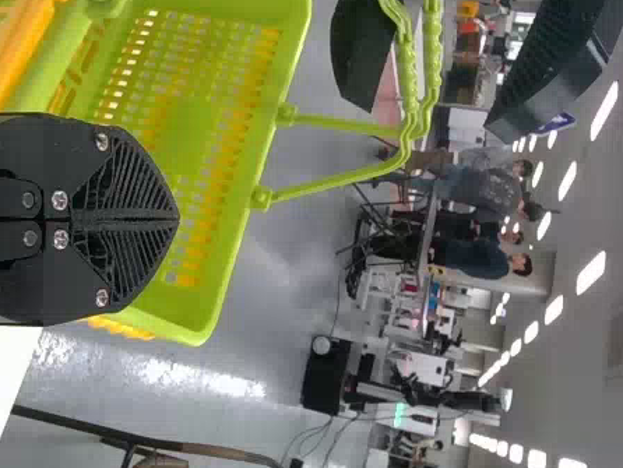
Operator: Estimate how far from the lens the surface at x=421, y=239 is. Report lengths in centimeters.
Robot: 531.5 centimeters
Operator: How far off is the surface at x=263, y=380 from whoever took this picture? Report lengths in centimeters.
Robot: 351.0 centimeters
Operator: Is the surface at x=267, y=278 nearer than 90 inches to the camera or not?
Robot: No
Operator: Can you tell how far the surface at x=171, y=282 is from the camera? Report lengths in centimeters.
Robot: 46.8 centimeters
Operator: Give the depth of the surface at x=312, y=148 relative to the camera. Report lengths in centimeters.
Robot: 376.7 centimeters
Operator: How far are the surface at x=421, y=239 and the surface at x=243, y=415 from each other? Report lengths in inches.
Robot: 107.2 inches
